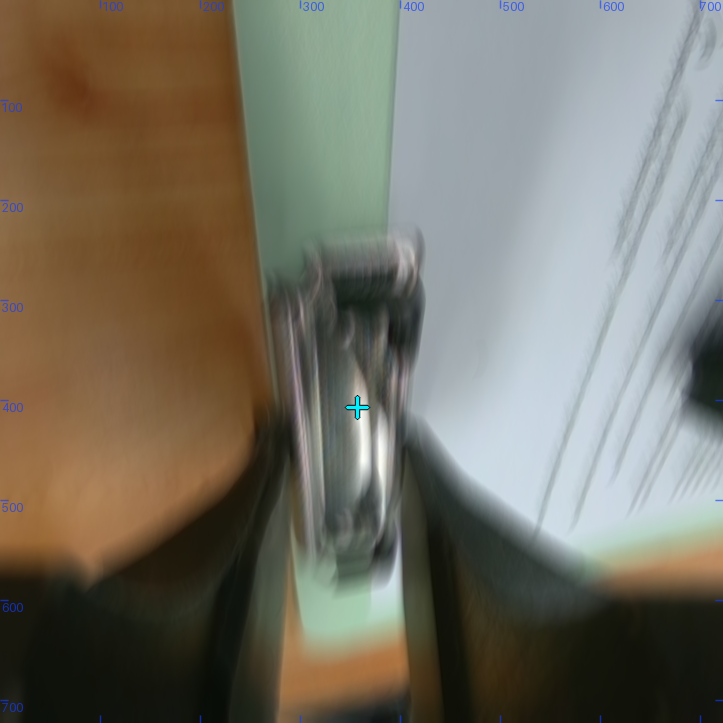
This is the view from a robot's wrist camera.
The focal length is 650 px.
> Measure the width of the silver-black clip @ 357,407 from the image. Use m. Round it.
0.03
